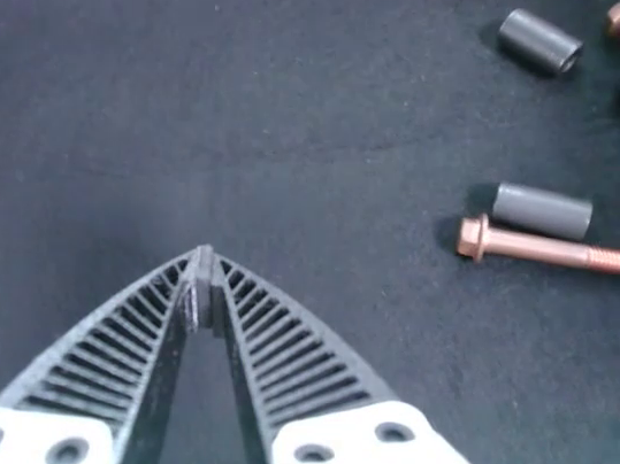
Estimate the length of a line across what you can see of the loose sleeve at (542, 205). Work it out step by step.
Real span ≈ 1.8 cm
Endpoints: (536, 233), (546, 190)
Span in pixels = √((546 − 536)² + (233 − 190)²) = 44 px
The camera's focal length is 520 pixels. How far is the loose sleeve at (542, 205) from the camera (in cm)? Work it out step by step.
Distance from the camera = focal length × real span / span in pixels = 520 × 1.8 / 44 = 21.3 cm
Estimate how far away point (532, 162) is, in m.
0.23
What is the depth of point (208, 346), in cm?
23.8
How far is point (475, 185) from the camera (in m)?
0.23
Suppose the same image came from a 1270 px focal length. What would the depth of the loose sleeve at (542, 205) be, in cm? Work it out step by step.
Distance from the camera = focal length × real span / span in pixels = 1270 × 1.8 / 44 = 52.0 cm
